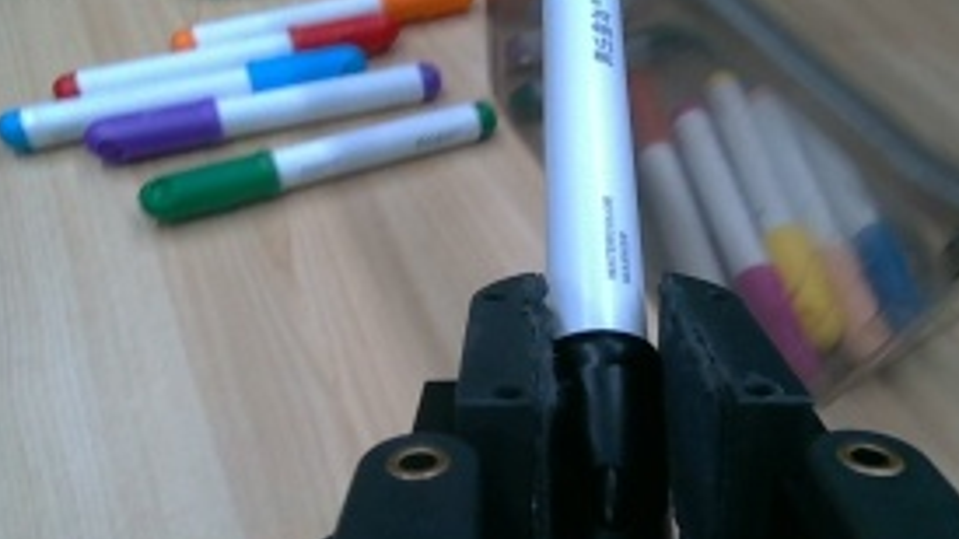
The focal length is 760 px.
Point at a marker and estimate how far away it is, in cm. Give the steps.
Position in the image: (145, 134)
Opposite edges: (89, 146), (439, 74)
Size in pixels = sqrt((439 - 89)**2 + (146 - 74)**2) = 357 px
Actual size ~ 13.3 cm
Depth = focal length * actual size / size in pixels = 760 * 13.3 / 357 = 28.3 cm
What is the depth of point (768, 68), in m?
0.167
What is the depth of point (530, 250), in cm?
28.6
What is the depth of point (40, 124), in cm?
27.4
